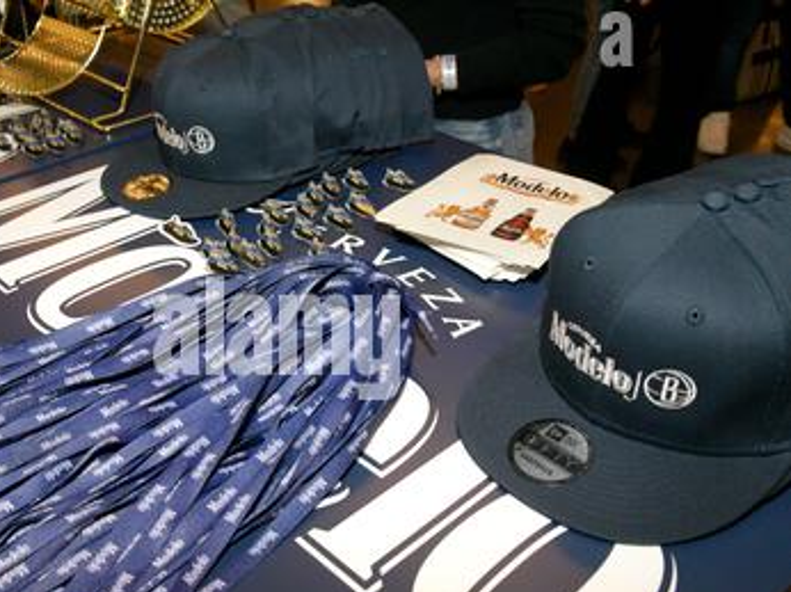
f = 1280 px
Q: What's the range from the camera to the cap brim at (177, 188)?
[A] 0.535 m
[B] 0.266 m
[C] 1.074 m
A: C
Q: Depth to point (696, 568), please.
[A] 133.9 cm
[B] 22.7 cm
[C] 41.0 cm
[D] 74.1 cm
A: D
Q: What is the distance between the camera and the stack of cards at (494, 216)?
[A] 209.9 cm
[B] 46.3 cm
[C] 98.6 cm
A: C
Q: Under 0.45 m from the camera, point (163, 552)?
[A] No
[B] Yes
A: A
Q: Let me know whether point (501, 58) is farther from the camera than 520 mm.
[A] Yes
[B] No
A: A
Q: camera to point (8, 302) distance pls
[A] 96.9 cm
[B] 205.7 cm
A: A
